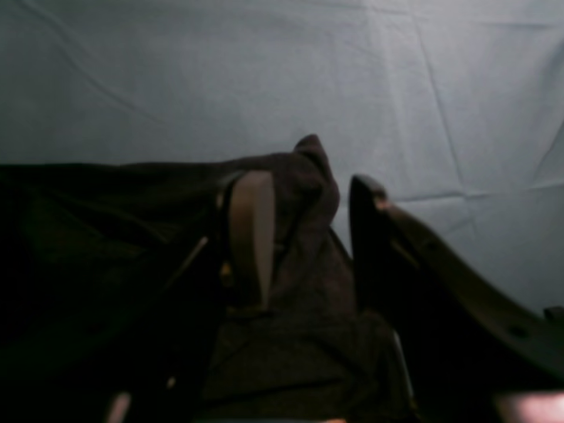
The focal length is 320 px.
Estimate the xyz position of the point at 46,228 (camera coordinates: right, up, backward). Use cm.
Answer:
(-15.6, -1.1, -22.7)

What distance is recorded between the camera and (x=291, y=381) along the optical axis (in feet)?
0.784

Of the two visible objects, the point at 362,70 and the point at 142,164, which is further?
the point at 362,70

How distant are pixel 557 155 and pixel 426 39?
0.224m

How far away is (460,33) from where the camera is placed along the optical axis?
415 mm

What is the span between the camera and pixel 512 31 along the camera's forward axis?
0.437 metres

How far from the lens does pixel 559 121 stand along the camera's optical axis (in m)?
0.401

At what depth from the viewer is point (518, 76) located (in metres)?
0.412

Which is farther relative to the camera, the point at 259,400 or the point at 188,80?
the point at 188,80

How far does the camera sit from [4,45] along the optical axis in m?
0.281

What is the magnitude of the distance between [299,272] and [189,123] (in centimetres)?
16.5

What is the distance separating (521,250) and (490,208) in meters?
0.056

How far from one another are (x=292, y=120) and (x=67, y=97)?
0.191 meters

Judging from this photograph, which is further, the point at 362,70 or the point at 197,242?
the point at 362,70

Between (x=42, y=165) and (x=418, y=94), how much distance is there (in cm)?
37.3

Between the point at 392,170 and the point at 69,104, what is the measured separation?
298 millimetres

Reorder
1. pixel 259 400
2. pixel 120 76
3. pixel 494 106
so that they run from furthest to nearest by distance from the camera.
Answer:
pixel 494 106 > pixel 120 76 > pixel 259 400

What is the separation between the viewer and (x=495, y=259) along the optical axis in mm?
322

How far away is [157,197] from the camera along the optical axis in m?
0.263

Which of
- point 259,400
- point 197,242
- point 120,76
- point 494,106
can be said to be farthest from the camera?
point 494,106

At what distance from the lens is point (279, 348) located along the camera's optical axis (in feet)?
0.808

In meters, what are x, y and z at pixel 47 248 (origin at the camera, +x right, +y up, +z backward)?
(-0.151, -0.024, -0.220)

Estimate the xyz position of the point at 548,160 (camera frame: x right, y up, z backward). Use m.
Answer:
(0.335, 0.064, -0.377)
